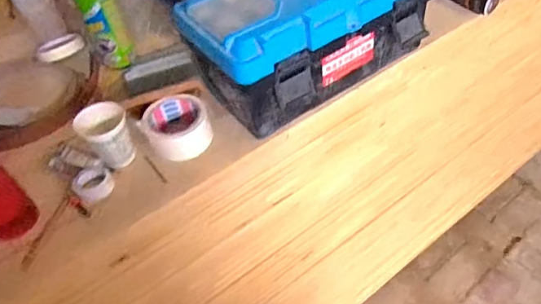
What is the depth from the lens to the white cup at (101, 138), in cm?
72.2
